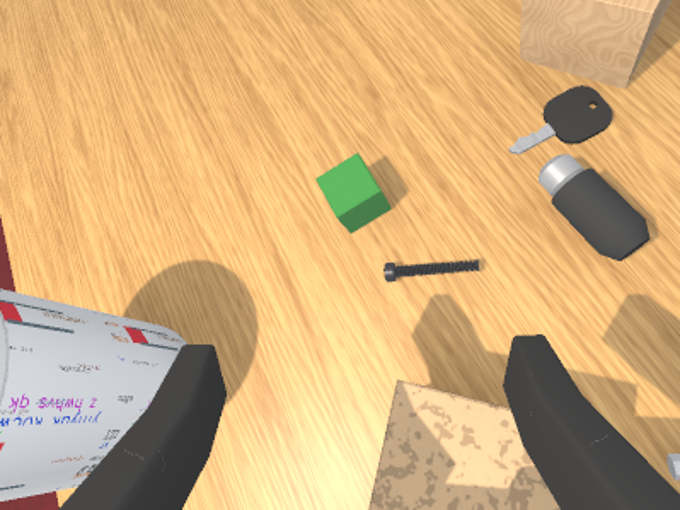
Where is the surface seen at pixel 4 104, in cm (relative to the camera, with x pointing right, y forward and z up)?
(-25.3, 37.0, 11.4)

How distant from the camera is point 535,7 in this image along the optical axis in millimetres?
205

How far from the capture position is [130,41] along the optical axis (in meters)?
0.35

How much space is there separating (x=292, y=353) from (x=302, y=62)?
0.17 meters

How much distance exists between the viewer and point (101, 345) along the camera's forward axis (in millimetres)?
192

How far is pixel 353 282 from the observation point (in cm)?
23.7

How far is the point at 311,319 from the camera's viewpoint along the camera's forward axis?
239 mm

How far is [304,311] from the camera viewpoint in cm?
24.1

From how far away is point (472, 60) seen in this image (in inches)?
9.91

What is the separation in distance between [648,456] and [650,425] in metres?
0.01

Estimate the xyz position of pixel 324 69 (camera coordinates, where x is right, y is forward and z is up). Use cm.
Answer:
(-0.9, 28.2, 11.2)

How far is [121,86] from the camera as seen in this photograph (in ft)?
1.10

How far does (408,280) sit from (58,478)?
0.16 meters
